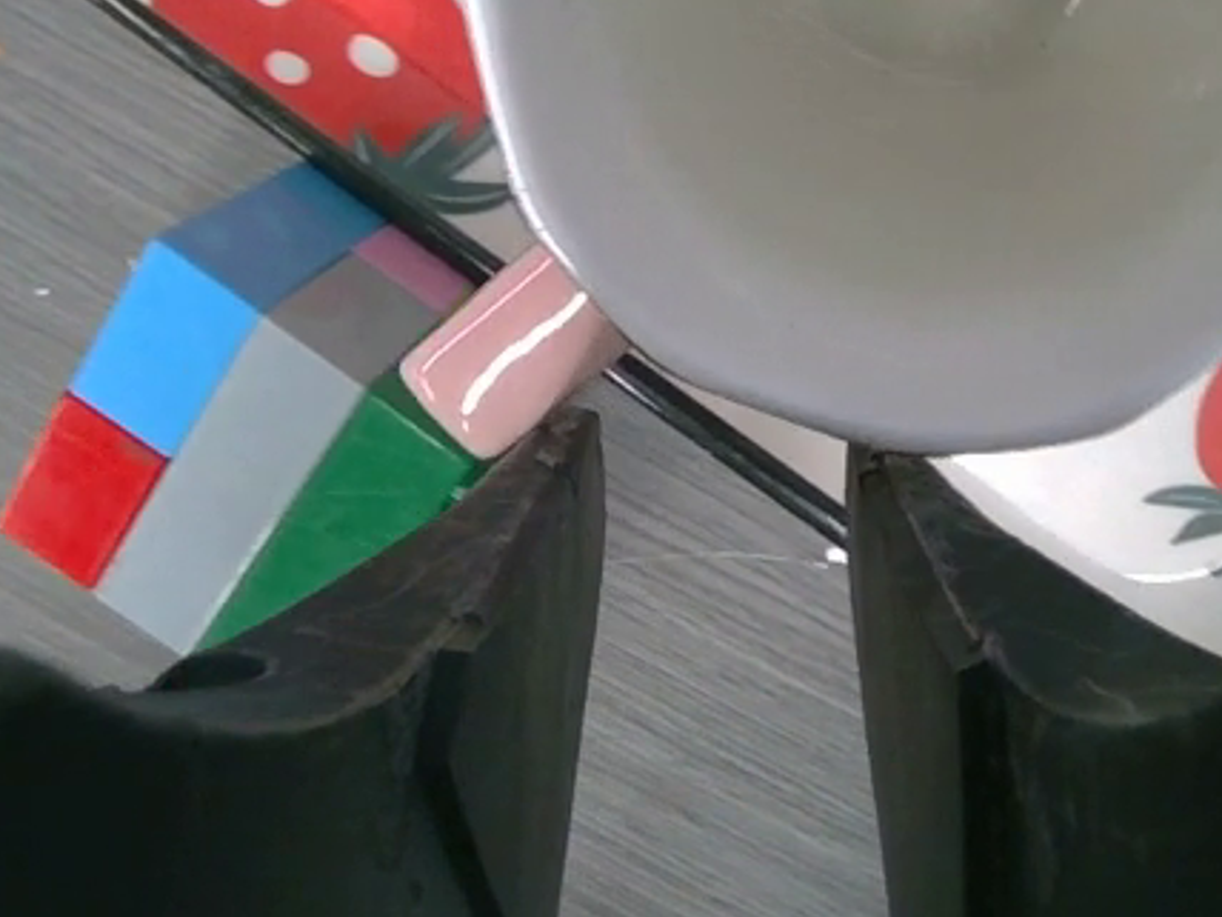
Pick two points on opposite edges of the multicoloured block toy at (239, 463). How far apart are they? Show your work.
Actual span ≈ 7.9 cm
Endpoints: (131, 621), (401, 231)
Apparent span = √((401 - 131)² + (621 - 231)²) = 474 px
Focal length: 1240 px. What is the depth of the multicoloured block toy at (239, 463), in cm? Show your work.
Distance from the camera = focal length · actual span / apparent span = 1240 · 7.9 / 474 = 20.7 cm
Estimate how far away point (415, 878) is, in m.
0.065
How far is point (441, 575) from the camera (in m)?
0.095
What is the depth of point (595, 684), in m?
0.272
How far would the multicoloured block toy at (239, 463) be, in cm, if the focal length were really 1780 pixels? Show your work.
Distance from the camera = focal length · actual span / apparent span = 1780 · 7.9 / 474 = 29.7 cm
